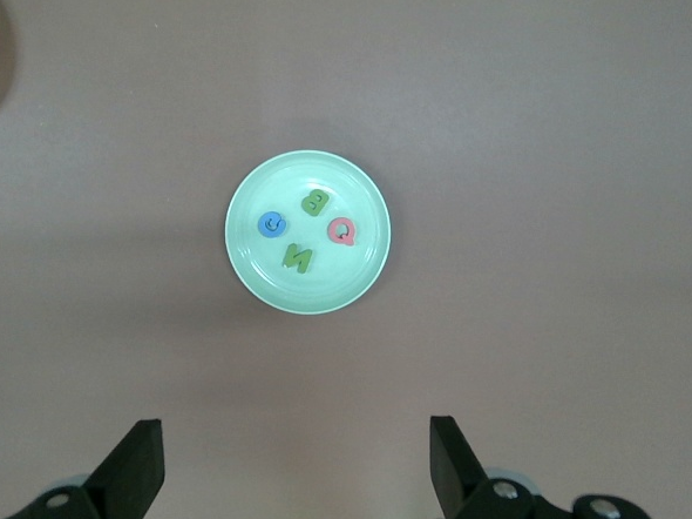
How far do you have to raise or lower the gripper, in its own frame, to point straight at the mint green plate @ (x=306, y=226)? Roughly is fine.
Up: 2 in.
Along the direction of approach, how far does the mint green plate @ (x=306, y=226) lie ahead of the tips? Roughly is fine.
16 in.
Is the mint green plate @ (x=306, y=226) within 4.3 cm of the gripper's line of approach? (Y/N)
N.
